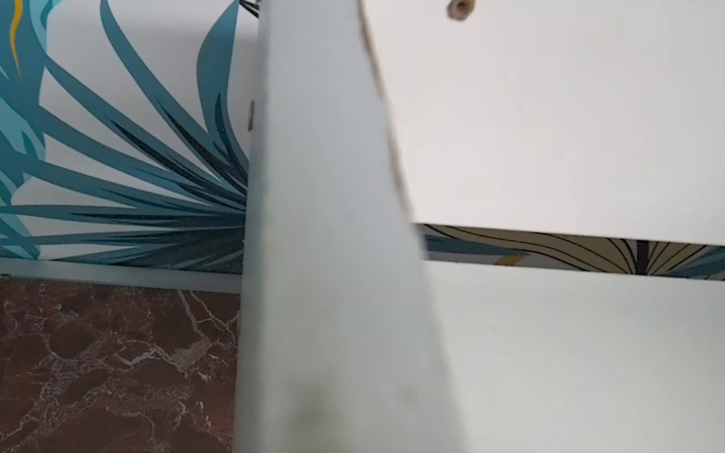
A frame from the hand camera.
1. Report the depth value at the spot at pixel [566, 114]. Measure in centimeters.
14.6 cm
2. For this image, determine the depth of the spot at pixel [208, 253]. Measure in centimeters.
49.4 cm
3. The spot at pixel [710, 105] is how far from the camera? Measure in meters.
0.152 m
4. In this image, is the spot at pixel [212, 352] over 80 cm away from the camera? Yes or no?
no
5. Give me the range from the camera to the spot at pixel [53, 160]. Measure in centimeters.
40.7 cm
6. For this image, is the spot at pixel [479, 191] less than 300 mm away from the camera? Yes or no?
yes
